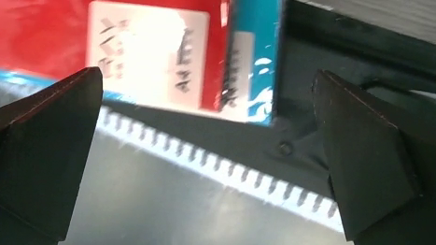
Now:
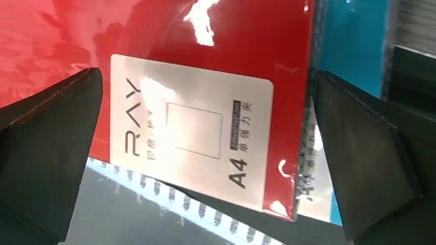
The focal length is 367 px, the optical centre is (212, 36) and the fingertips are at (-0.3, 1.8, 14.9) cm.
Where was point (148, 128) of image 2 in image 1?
[118, 55]
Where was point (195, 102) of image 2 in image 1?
[151, 33]
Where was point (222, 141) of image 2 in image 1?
[170, 59]
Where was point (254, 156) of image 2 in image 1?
[193, 68]
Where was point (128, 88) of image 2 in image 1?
[104, 26]
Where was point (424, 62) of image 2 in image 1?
[308, 9]
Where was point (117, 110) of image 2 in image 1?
[93, 44]
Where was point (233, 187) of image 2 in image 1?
[178, 93]
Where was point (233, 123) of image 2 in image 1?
[180, 45]
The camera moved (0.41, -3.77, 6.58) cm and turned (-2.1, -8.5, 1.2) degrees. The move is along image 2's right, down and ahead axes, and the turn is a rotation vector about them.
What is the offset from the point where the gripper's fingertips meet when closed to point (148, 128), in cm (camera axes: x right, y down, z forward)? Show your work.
Same point in image 1: (118, 55)
Lens distortion: small
Corrected for the turn = (118, 55) rotated by (2.1, 8.5, -1.2) degrees = (175, 43)
Disparity in y = 43 - 128 = -85 px
Pixels from centre = 43 - 36 = 7 px
Depth = (focal length * move down - pixels from centre * move ahead) / disparity = (367 * (-3.77) - 7 * 6.58) / (-85) = (-1383.59 - 46.06) / (-85) = -1429.65 / (-85) = 16.8 cm
Right of the camera = (x - centre x) * depth / focal length = (148 - 212) * 16.8 / 367 = -2.9 cm
Down from the camera = (y - centre y) * depth / focal length = (128 - 36) * 16.8 / 367 = 4.2 cm
Offset = (right, down, depth) - fingertips = (-2.9, 4.2, 16.8) - (-0.3, 1.8, 14.9) = (-2.6, 2.4, 1.9) cm
Is that point where the fingertips would close? no
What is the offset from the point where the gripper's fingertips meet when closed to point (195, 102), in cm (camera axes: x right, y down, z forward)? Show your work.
Same point in image 1: (151, 33)
Lens distortion: small
Corrected for the turn = (151, 33) rotated by (2.1, 8.5, -1.2) degrees = (206, 20)
Disparity in y = 20 - 102 = -82 px
Pixels from centre = 20 - 36 = -16 px
Depth = (focal length * move down - pixels from centre * move ahead) / disparity = (367 * (-3.77) - (-16) * 6.58) / (-82) = (-1383.59 - (-105.28)) / (-82) = -1278.31 / (-82) = 15.6 cm
Right of the camera = (x - centre x) * depth / focal length = (195 - 212) * 15.6 / 367 = -0.7 cm
Down from the camera = (y - centre y) * depth / focal length = (102 - 36) * 15.6 / 367 = 2.8 cm
Offset = (right, down, depth) - fingertips = (-0.7, 2.8, 15.6) - (-0.3, 1.8, 14.9) = (-0.4, 1.0, 0.7) cm
Is that point where the fingertips would close? maybe
